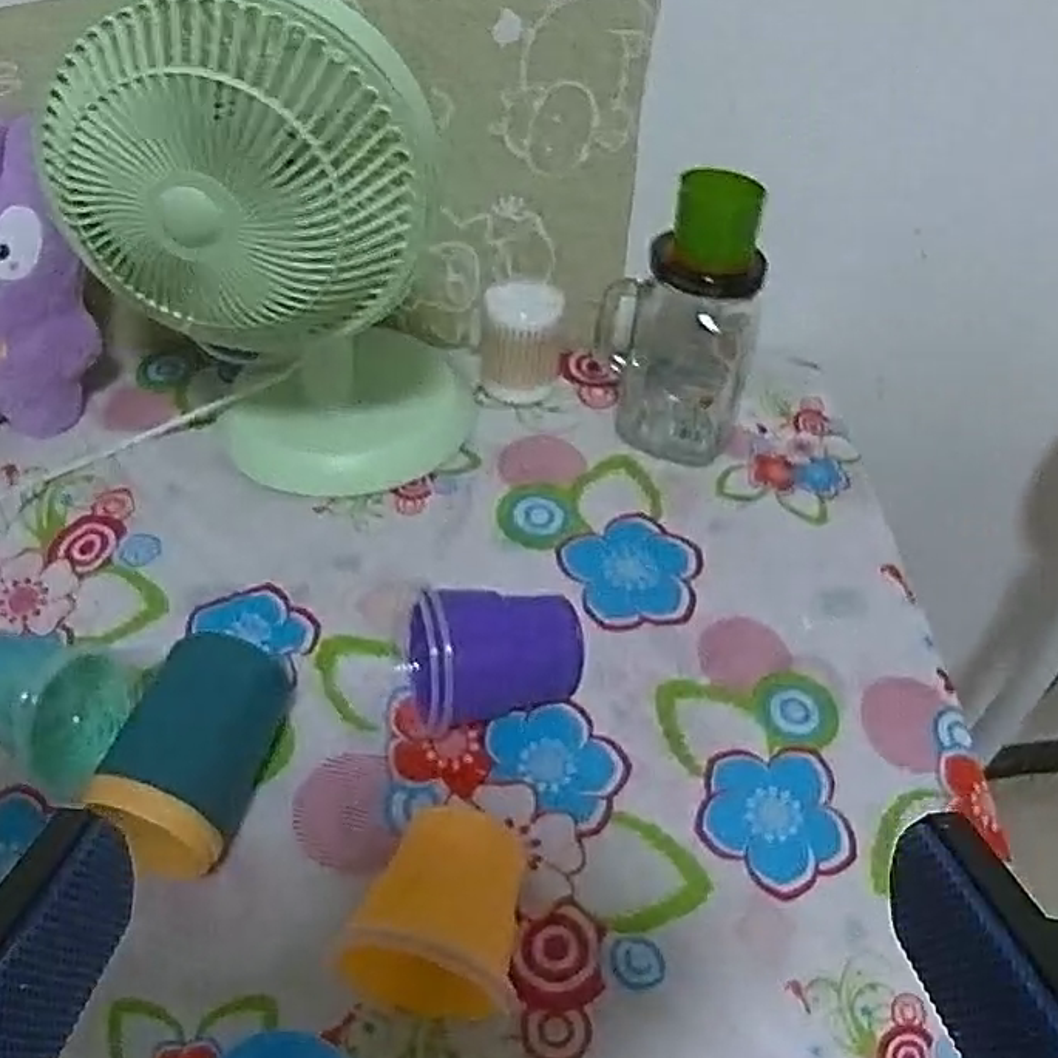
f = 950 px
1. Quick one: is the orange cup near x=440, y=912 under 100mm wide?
yes
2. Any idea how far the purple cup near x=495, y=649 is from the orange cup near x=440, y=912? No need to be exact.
Roughly 135mm.
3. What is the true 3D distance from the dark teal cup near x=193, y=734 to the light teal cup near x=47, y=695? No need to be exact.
Around 71mm, point to point.
